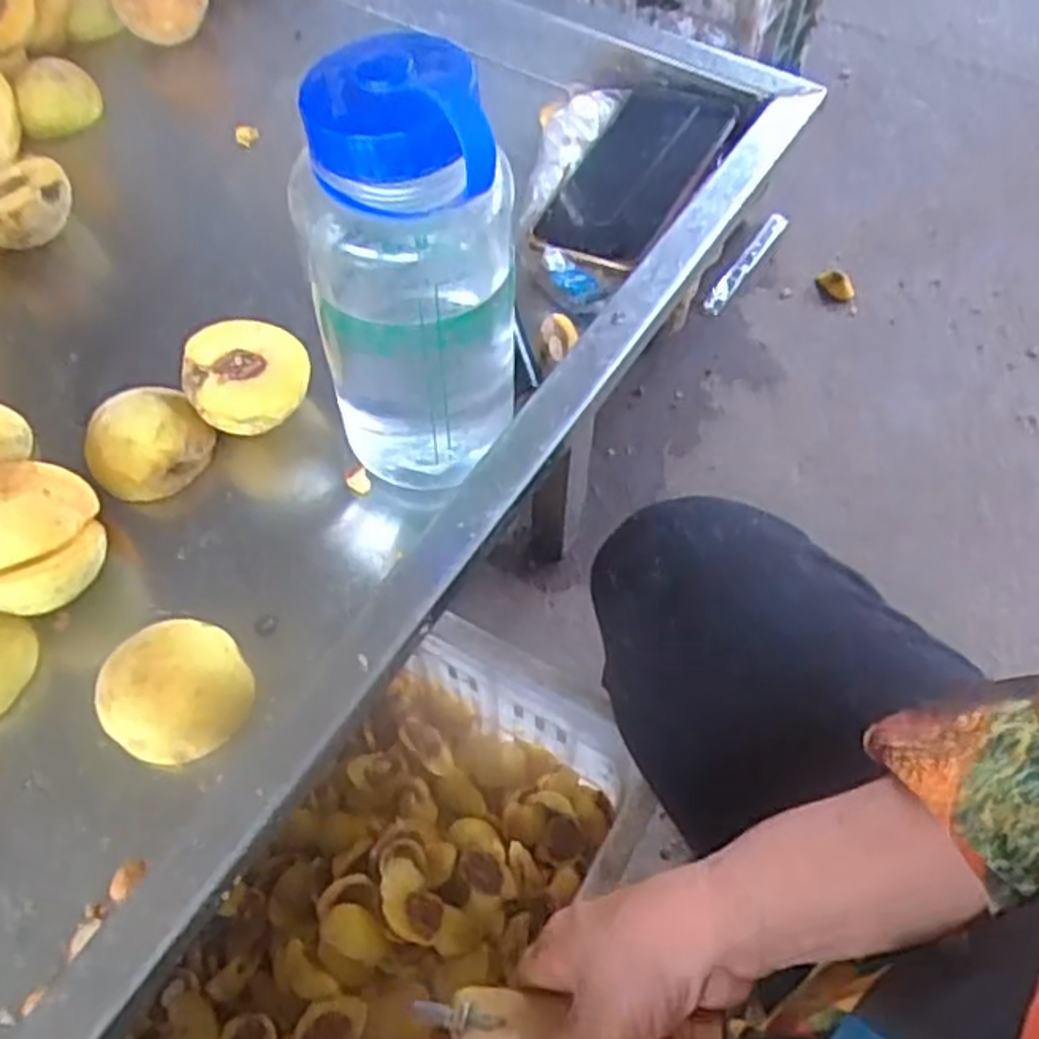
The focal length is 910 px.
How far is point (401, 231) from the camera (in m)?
0.364
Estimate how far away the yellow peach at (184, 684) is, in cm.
41.1
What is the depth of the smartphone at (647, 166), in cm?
57.4
